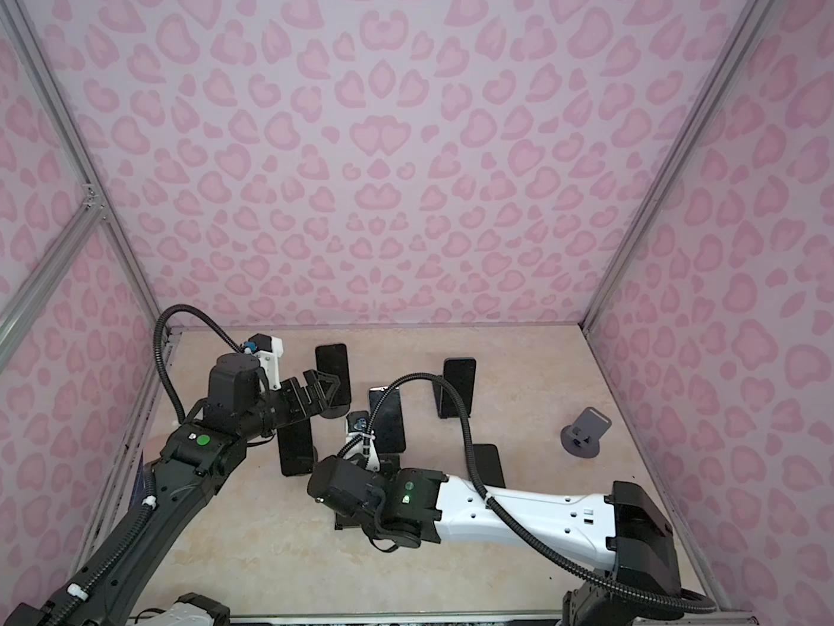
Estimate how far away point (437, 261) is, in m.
1.112
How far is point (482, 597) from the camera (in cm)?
80.7
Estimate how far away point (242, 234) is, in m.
1.041
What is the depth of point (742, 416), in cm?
80.2
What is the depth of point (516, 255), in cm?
110.0
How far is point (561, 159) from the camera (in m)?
0.920
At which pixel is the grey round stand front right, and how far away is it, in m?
(581, 439), 0.957 m
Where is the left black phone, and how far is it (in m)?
(295, 443), 0.909 m
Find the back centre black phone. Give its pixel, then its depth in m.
(332, 358), 0.987 m
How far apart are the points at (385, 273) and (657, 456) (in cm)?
76.9
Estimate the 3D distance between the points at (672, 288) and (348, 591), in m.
0.924
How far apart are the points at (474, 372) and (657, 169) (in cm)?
57.0
